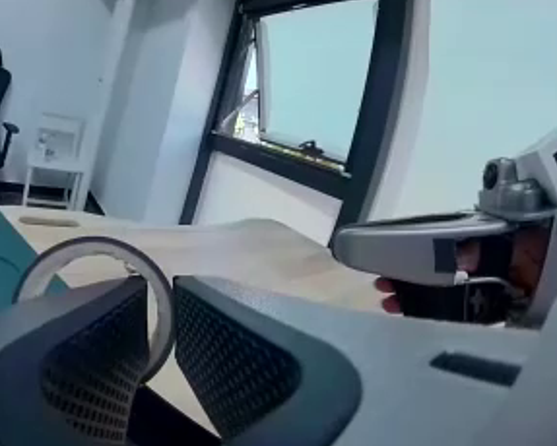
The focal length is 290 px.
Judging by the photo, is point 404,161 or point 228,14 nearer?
point 404,161

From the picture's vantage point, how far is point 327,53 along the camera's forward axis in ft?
4.368

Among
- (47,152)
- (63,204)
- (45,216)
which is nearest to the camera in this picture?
(45,216)

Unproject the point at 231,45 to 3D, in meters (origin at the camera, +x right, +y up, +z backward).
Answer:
(-0.208, 0.997, -1.466)

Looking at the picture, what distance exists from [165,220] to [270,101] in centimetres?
96.7

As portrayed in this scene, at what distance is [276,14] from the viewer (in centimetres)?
132.9

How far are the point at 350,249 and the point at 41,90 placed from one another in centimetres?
247.0

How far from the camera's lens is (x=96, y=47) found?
1743mm

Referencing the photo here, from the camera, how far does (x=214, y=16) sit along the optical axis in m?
1.331

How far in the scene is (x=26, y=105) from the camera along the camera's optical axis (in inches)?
60.17

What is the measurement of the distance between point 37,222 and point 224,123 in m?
1.346

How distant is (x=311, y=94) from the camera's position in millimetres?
1489

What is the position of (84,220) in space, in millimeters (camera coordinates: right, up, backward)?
(-383, -13, -514)

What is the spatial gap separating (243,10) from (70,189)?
2.002m

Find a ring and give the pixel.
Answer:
[96,243]

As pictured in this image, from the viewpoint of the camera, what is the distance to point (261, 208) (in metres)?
1.497

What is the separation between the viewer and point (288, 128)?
1709mm

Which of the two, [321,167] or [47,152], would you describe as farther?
[47,152]
